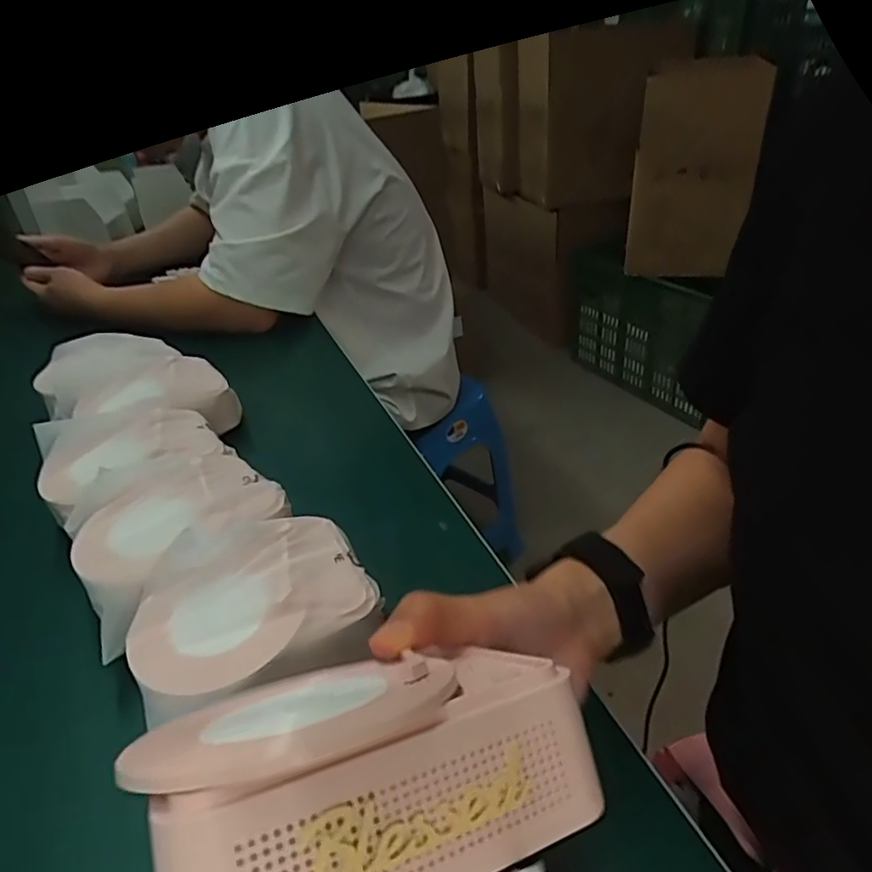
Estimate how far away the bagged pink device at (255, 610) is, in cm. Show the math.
Opposite edges: (126, 659), (374, 578)
Actual span ≈ 14.8 cm
Apparent span = √((374 - 126)² + (659 - 578)²) = 261 px
Focal length ≈ 610 px
Distance = focal length × actual span / apparent span = 610 × 14.8 / 261 = 34.6 cm
